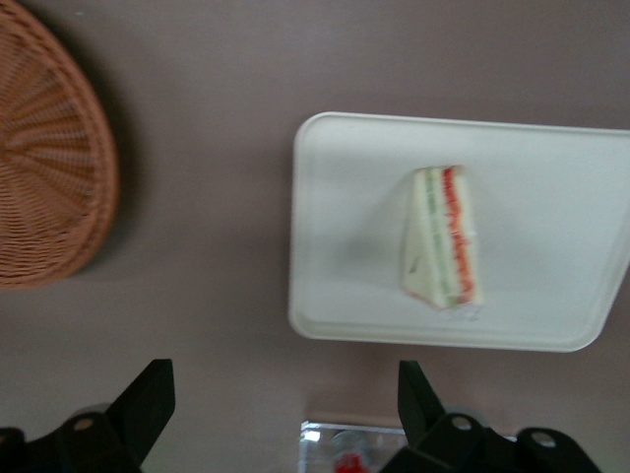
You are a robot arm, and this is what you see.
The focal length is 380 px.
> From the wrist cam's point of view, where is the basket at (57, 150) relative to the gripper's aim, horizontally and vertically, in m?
0.251 meters to the left; 0.107 meters up.
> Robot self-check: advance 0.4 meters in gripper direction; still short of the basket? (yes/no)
No.
